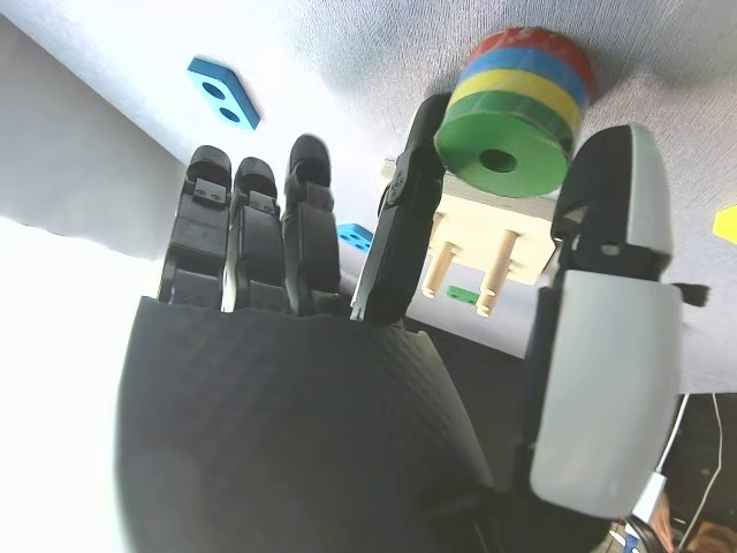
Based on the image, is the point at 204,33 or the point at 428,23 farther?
the point at 204,33

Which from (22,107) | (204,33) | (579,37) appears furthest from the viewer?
(22,107)

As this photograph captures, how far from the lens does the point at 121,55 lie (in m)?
0.223

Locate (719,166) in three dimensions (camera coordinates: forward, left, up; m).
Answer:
(0.133, -0.122, 0.049)

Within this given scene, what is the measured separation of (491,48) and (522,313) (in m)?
0.383

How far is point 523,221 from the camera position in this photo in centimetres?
20.4

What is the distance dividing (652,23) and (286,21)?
12.5cm

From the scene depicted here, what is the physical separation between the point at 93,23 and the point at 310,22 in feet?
0.489

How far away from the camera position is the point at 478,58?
0.116 metres

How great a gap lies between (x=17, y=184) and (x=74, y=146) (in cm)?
5.4

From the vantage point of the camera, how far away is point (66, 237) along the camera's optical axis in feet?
1.181

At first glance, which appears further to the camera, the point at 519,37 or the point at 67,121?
the point at 67,121

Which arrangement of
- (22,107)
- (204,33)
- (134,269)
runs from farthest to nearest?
1. (134,269)
2. (22,107)
3. (204,33)

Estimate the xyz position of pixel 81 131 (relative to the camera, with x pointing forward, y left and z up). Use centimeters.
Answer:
(32.3, 25.9, 14.9)

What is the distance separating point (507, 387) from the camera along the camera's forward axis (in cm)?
85.3

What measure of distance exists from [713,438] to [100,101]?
219.4 centimetres

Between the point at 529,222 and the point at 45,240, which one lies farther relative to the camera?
the point at 45,240

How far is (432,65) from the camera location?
14.1 cm

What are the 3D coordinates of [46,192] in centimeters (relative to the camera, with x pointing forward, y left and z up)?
(32.3, 29.0, 9.6)

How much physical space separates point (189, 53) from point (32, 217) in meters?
0.247

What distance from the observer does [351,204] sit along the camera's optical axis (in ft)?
1.049

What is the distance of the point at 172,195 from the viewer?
43.5cm

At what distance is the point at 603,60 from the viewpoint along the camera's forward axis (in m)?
0.112
